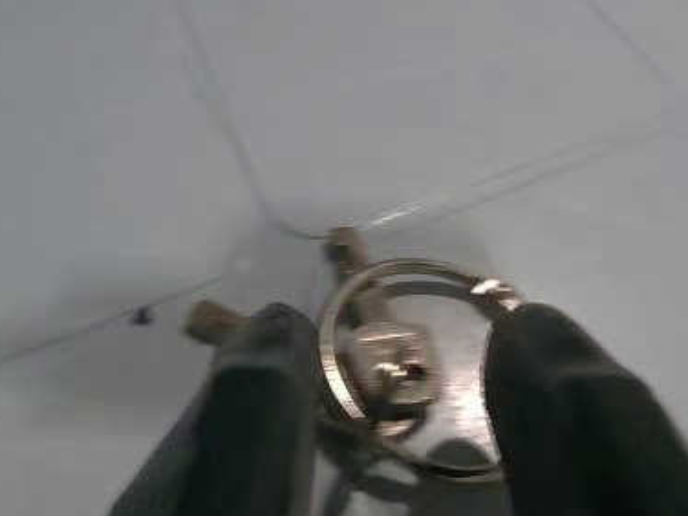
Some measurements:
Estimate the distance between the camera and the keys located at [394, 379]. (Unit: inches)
4.6
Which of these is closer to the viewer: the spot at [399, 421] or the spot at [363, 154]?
spot at [399, 421]
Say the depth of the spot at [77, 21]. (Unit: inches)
6.7
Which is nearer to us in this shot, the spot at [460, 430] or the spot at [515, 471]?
spot at [515, 471]
